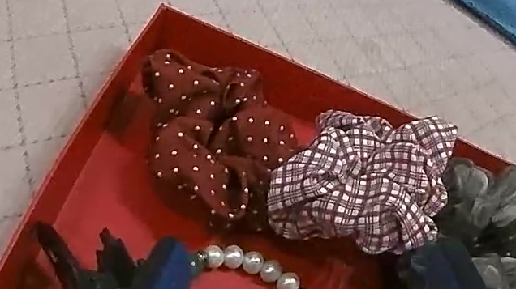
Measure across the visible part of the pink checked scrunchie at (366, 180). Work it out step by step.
Physical size: about 7.2 cm
Edge pixels: (280, 164), (446, 193)
Apparent size = sqrt((446 - 280)^2 + (193 - 164)^2) = 169 px
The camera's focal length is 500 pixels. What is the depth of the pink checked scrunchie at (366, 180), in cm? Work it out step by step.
Depth = focal length * physical size / apparent size = 500 * 7.2 / 169 = 21.3 cm
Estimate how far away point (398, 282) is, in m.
0.229
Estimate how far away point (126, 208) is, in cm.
19.5
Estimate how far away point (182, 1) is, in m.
0.312
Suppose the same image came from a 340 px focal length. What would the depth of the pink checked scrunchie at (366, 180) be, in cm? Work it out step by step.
Depth = focal length * physical size / apparent size = 340 * 7.2 / 169 = 14.5 cm
